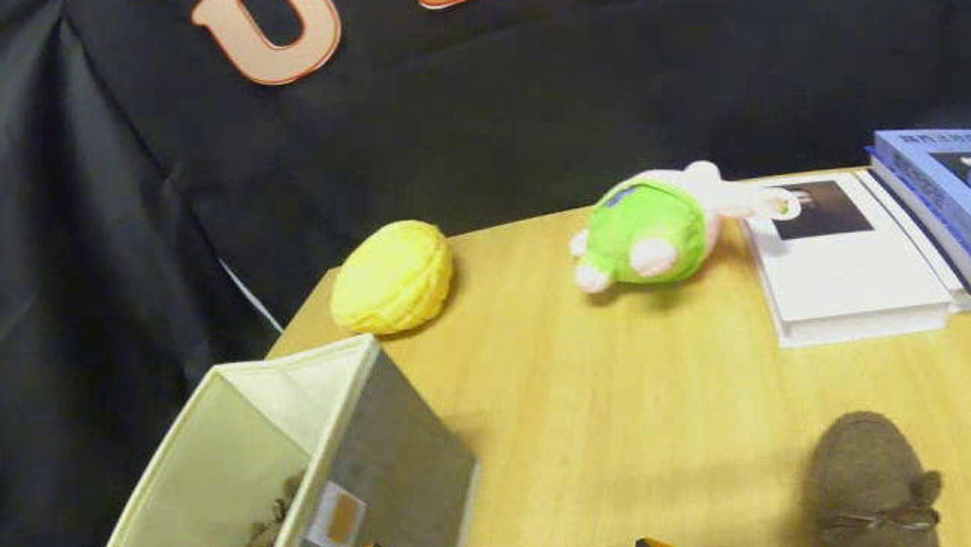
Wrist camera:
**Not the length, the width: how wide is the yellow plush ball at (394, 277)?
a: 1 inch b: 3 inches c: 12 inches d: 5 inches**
d: 5 inches

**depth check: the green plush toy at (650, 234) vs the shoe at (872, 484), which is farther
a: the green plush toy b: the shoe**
a: the green plush toy

